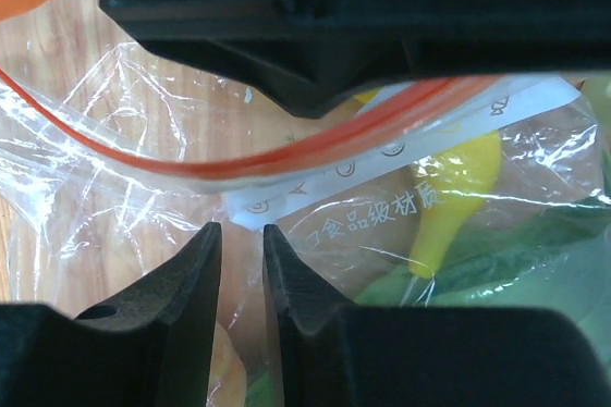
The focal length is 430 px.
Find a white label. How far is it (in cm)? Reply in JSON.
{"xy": [254, 208], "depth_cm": 18.5}
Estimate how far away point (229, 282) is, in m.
0.200
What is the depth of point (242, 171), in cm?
17.6
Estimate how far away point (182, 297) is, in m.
0.084
